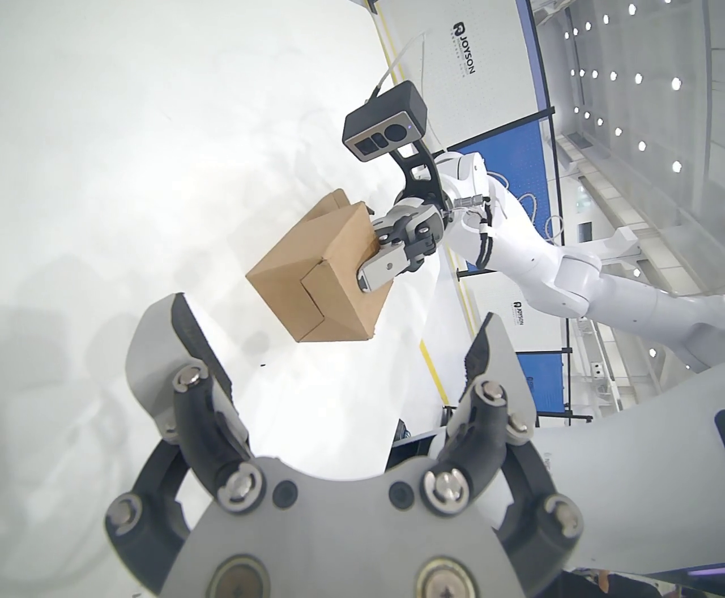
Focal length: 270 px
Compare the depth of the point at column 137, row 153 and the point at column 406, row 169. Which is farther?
the point at column 406, row 169
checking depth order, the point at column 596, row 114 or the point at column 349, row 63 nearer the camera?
the point at column 349, row 63
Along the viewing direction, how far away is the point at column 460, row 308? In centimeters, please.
339.6 centimetres
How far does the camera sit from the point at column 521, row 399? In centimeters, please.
8.5 centimetres
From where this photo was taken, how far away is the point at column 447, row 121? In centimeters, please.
252.6 centimetres
